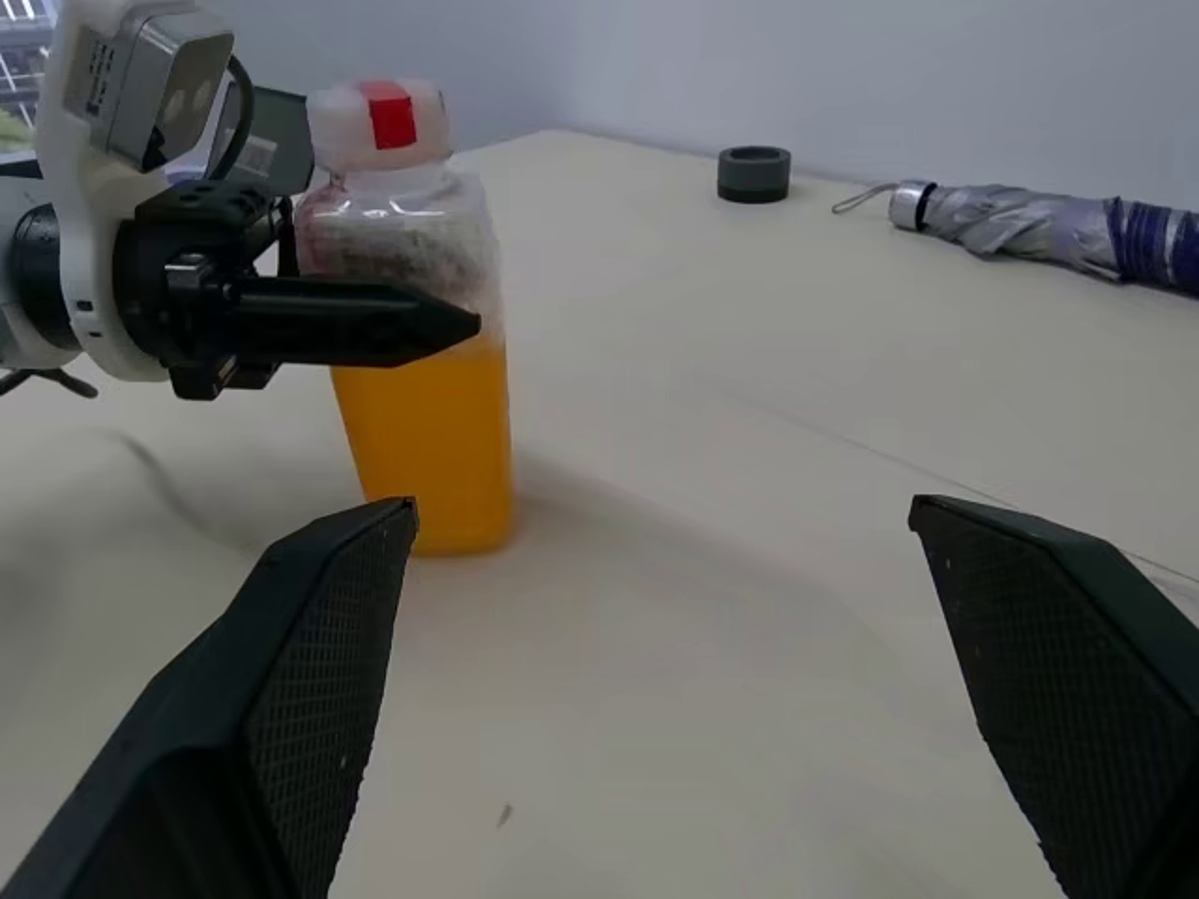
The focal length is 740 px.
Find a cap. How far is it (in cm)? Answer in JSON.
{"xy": [371, 126], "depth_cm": 22.1}
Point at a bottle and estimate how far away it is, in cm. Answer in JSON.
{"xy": [398, 216], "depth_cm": 23.3}
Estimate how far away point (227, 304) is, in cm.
23.0
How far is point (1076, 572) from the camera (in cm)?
7.2
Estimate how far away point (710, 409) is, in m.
0.38
